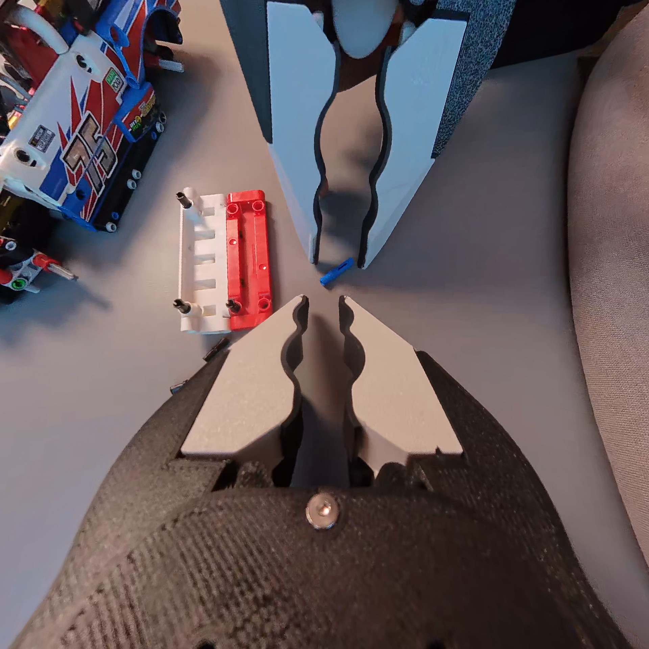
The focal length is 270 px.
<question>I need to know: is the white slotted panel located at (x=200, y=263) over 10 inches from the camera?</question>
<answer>no</answer>
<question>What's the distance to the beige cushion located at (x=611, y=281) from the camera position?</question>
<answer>5.4 inches</answer>
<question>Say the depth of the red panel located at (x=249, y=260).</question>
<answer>6.6 inches</answer>
